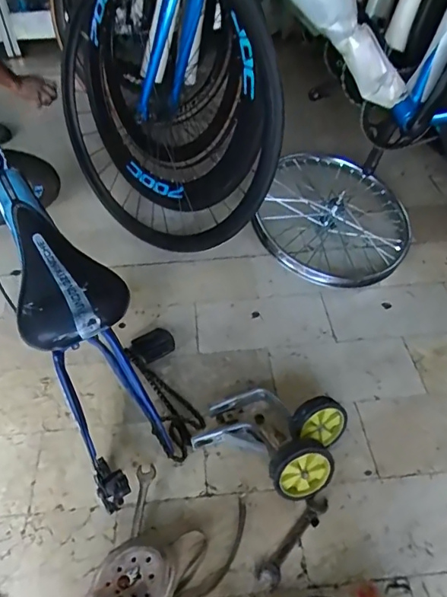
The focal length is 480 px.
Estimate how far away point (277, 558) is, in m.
0.762
